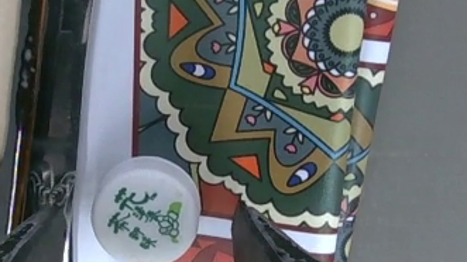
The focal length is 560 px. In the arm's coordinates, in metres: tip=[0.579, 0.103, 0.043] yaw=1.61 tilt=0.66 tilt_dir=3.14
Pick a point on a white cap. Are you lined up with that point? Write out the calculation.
White cap: at (144, 217)
Going straight down, the gripper lands at: (148, 216)
Error right in the image: about -0.001 m
Error up in the image: about 0.000 m
Image right, in the arm's axes = (cos(yaw), sin(yaw)) = (cos(1.61), sin(1.61)) = (-0.039, 0.999)
Image up, in the arm's axes = (-sin(yaw), cos(yaw)) = (-0.999, -0.039)
Move = error right * image right + error up * image up = -0.001 * (-0.039, 0.999) + 0.000 * (-0.999, -0.039) = (0.000, -0.001) m
Goal = tip + move = (0.579, 0.103) + (0.000, -0.001) = (0.579, 0.102) m
Length of the move = sqrt(0.000^2 + (-0.001)^2) = 0.001 m
Lined up (within 0.02 m)? 0.001 < 0.02, so yes
